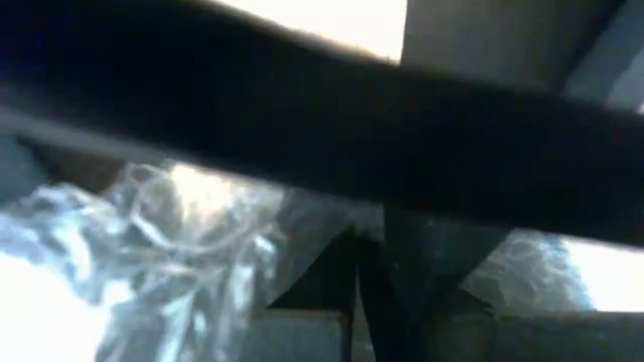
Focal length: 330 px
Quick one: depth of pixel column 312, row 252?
112 millimeters
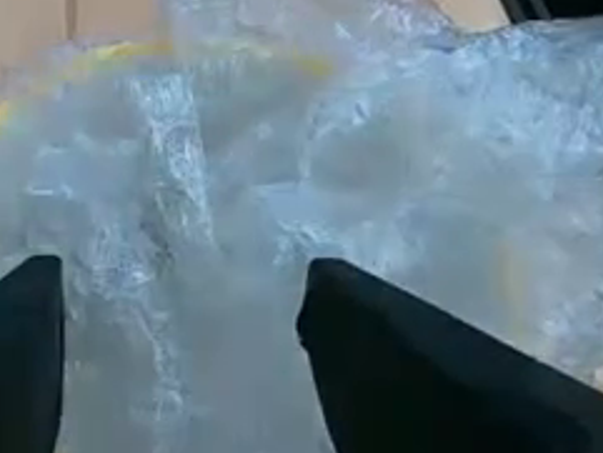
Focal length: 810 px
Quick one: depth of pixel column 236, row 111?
153 millimeters
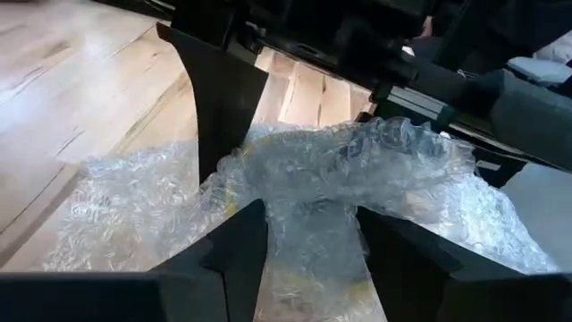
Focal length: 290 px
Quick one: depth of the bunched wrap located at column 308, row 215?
101 millimeters
